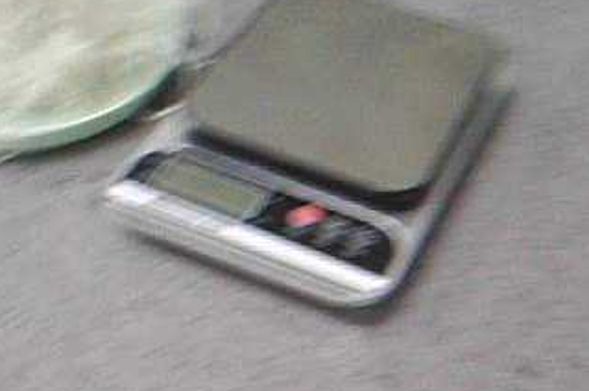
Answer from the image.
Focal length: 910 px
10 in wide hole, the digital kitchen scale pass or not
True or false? True.
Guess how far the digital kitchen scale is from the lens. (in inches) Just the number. 17.1
